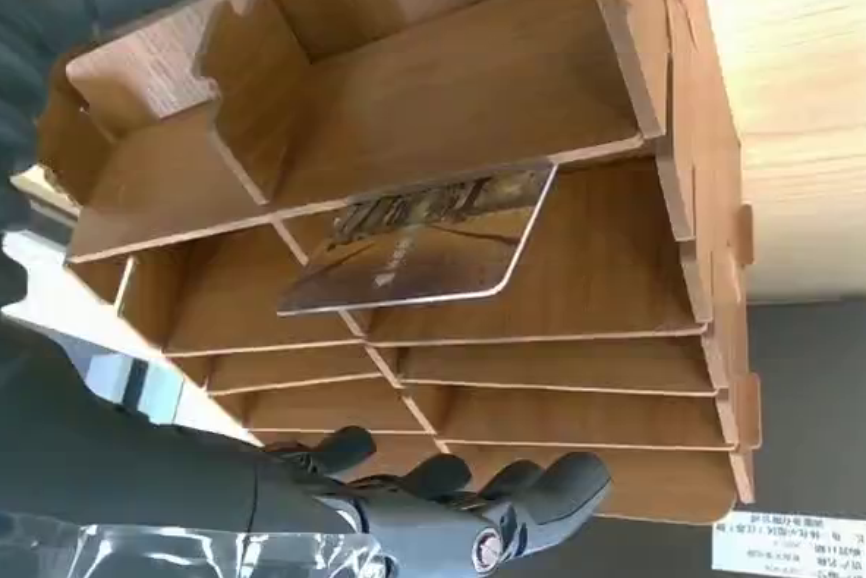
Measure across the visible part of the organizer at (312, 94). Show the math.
Physical size ≈ 23.5 cm
Edge pixels: (72, 241), (752, 241)
Size in the image = 752 - 72 = 680 px
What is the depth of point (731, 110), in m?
0.226
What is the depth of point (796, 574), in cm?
28.0
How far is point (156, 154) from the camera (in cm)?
21.6
